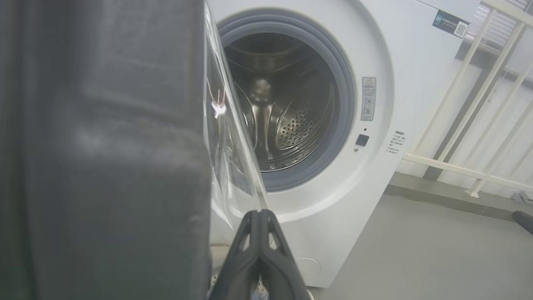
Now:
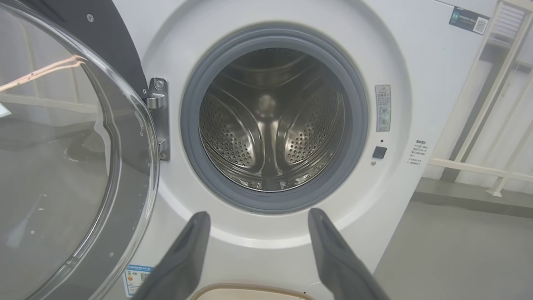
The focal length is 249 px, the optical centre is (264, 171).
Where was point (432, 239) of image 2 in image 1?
[409, 231]
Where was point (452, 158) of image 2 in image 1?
[435, 157]
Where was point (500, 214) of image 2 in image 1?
[476, 214]
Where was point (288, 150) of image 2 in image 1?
[280, 135]
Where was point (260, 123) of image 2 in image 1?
[254, 107]
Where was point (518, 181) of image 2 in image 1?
[495, 184]
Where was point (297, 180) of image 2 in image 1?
[287, 164]
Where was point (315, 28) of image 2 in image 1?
[311, 19]
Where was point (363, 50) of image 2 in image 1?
[354, 43]
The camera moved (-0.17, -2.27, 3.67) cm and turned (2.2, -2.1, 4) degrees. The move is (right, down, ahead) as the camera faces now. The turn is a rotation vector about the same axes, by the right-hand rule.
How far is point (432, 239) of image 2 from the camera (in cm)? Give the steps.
Match in image 1: (409, 231)
Lens distortion: small
With the camera's turn undone = (409, 231) rotated by (-2.2, 2.1, -4) degrees = (427, 232)
Parallax in y = 232 − 239 = -7 px, too small to triangulate
Depth by eye ≈ 101.7 cm
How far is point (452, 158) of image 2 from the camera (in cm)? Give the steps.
Match in image 1: (435, 157)
Lens distortion: small
With the camera's turn undone = (435, 157) rotated by (-2.2, 2.1, -4) degrees = (447, 154)
Parallax in x = 447 − 452 = -5 px, too small to triangulate
Depth by eye ≈ 135.1 cm
